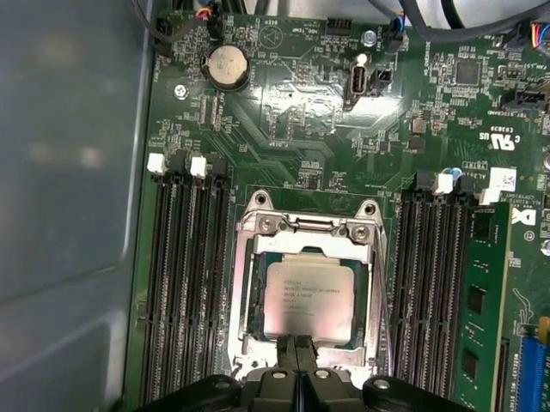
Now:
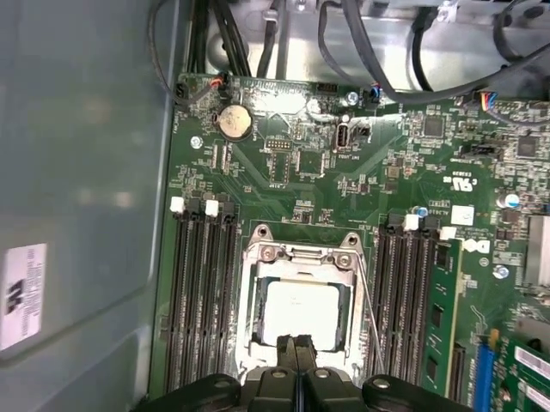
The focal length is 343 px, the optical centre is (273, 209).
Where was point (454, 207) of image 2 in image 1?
[492, 169]
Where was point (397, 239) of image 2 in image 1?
[424, 208]
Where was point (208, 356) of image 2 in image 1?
[195, 351]
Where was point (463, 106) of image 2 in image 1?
[503, 48]
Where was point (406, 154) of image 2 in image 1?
[434, 106]
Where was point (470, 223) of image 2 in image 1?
[512, 189]
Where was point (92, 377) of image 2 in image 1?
[35, 375]
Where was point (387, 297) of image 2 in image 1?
[412, 278]
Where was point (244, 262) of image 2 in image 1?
[238, 235]
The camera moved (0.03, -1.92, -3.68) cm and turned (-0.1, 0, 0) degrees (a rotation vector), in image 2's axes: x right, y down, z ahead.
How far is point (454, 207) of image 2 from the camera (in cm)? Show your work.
Same point in image 1: (492, 169)
Lens distortion: small
With the camera's turn undone = (492, 169) rotated by (0.1, 0, 0) degrees = (492, 168)
Disparity in y = 168 - 207 = -39 px
Pixels from centre = 168 - 209 = -41 px
Depth = (focal length · move down - pixels from centre · move ahead) / disparity = (343 · (-1.92) - (-41) · (-3.68)) / (-39) = (-658.56 - 150.88) / (-39) = -809.44 / (-39) = 20.8 cm
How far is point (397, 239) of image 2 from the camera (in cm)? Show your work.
Same point in image 1: (424, 208)
Lens distortion: small
With the camera's turn undone = (424, 208) rotated by (0.1, 0, 0) degrees = (424, 207)
Disparity in y = 207 - 239 = -32 px
Pixels from centre = 207 - 209 = -2 px
Depth = (focal length · move down - pixels from centre · move ahead) / disparity = (343 · (-1.92) - (-2) · (-3.68)) / (-32) = (-658.56 - 7.36) / (-32) = -665.92 / (-32) = 20.8 cm
